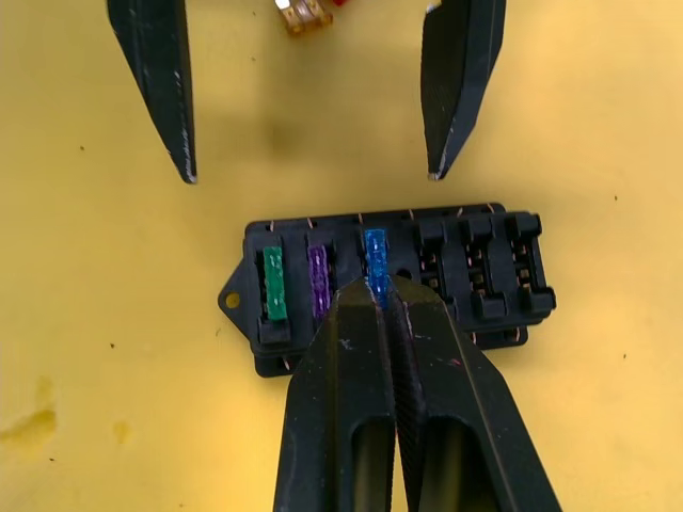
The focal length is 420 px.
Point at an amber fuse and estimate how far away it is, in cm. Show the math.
Position in the image: (304, 14)
Edges: (283, 17), (331, 17)
Size in the image = 331 - 283 = 48 px
Physical size ≈ 1.8 cm
Depth = focal length × physical size / size in the image = 420 × 1.8 / 48 = 15.8 cm
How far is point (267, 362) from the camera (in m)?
0.127
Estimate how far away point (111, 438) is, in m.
0.129
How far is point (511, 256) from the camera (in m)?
0.128
